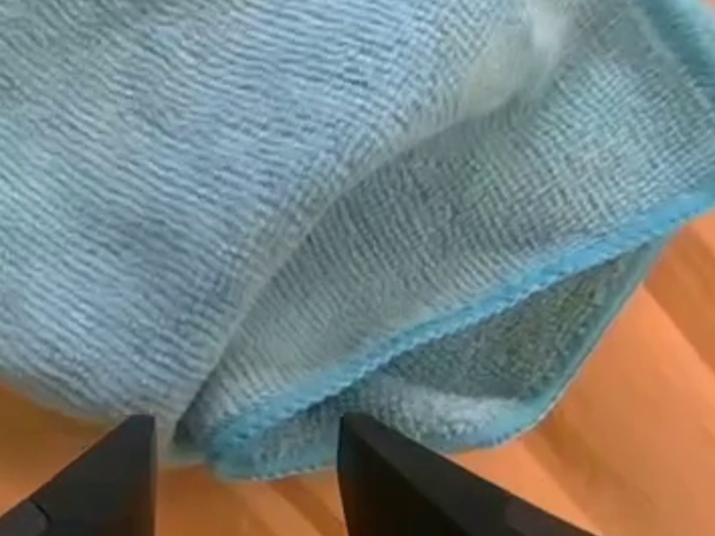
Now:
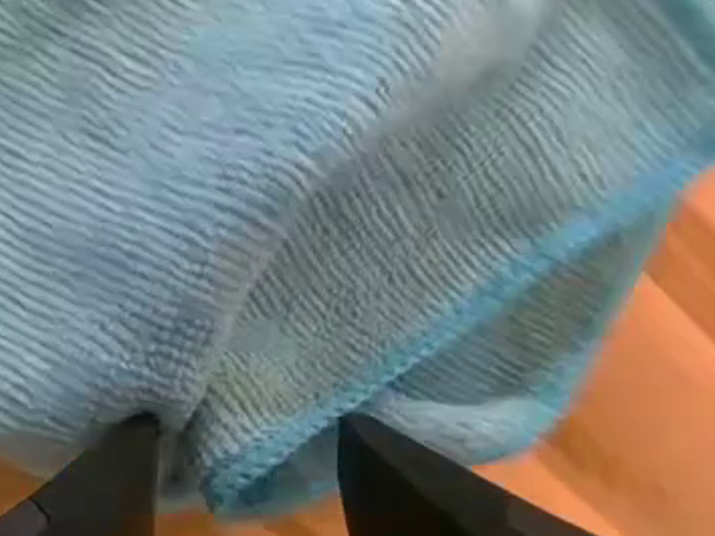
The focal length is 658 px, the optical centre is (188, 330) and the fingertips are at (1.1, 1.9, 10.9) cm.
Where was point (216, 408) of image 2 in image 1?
[221, 374]
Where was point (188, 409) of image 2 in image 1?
[204, 377]
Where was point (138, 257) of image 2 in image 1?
[181, 235]
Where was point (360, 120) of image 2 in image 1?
[391, 136]
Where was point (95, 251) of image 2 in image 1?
[143, 225]
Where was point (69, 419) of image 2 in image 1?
[101, 372]
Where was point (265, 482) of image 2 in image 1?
[262, 443]
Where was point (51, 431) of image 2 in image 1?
[83, 381]
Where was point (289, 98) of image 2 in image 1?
[332, 108]
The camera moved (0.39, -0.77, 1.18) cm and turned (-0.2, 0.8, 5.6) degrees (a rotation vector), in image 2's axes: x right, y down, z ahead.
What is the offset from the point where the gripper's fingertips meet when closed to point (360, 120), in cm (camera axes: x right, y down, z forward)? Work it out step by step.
Match in image 1: (391, 136)
Lens distortion: small
Corrected for the turn = (391, 136) rotated by (0.2, -0.8, -5.6) degrees = (361, 116)
Shift in y = 116 - 120 = -4 px, too small to triangulate
Depth by eye ≈ 10.5 cm
Right of the camera = (x - centre x) × depth / focal length = (360 - 188) × 10.5 / 658 = 2.7 cm
Down from the camera = (y - centre y) × depth / focal length = (120 - 330) × 10.5 / 658 = -3.4 cm
From the fingertips = (right, down, depth) - fingertips = (2.7, -3.4, 10.5) - (1.1, 1.9, 10.9) = (1.6, -5.3, -0.4) cm
Between the fingers? no
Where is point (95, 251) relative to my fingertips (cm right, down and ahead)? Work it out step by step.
Match in image 1: (143, 225)
Lens distortion: small
Corrected for the turn = (143, 225) rotated by (0.2, -0.8, -5.6) degrees = (124, 228)
Shift in x = 124 - 95 = 29 px
Pixels from centre = 124 - 188 = -64 px
Depth = (focal length × move right - pixels from centre × move ahead) / shift = (658 × 0.39 - (-64) × 1.18) / 29 = (256.62 - (-75.52)) / 29 = 332.14 / 29 = 11.5 cm
Right of the camera = (x - centre x) × depth / focal length = (95 - 188) × 11.5 / 658 = -1.6 cm
Down from the camera = (y - centre y) × depth / focal length = (251 - 330) × 11.5 / 658 = -1.4 cm
From the fingertips = (right, down, depth) - fingertips = (-1.6, -1.4, 11.5) - (1.1, 1.9, 10.9) = (-2.7, -3.3, 0.6) cm
Between the fingers? no
